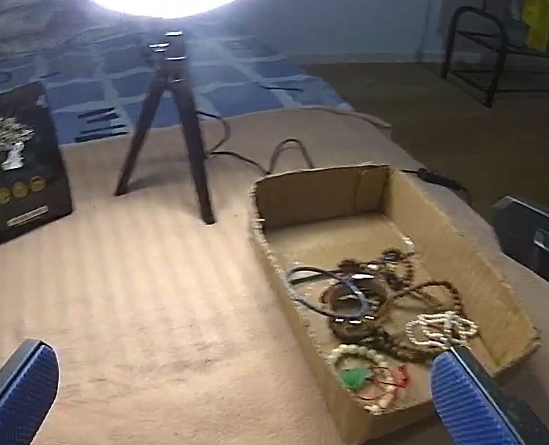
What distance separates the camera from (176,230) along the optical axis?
0.472 meters

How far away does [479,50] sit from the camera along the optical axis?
223.7 centimetres

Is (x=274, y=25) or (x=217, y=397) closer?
(x=217, y=397)

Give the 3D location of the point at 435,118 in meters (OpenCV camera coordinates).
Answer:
(0.622, -0.397, 1.624)

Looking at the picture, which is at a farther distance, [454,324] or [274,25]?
[274,25]

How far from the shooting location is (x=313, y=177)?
462 mm

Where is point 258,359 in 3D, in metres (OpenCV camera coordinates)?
(-0.012, 0.110, 0.351)

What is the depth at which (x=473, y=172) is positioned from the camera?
1.328 metres

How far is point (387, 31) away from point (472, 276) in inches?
76.16

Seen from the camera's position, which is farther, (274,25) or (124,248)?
(274,25)

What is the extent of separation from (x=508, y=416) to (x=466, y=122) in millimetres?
1735

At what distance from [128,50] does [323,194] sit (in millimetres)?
760

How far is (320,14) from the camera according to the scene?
184.1cm

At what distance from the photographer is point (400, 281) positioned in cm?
41.2

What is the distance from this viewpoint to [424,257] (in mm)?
448

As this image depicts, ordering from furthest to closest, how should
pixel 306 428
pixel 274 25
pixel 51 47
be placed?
pixel 274 25, pixel 51 47, pixel 306 428

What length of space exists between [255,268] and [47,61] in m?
0.835

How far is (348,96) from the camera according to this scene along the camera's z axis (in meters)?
1.705

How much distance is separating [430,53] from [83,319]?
2.276 meters

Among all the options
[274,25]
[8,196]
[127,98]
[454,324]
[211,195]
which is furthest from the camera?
[274,25]

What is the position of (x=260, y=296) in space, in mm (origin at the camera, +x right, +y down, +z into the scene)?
(-13, 67, 407)

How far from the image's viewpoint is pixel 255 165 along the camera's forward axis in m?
0.586

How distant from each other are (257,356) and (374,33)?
6.538 ft
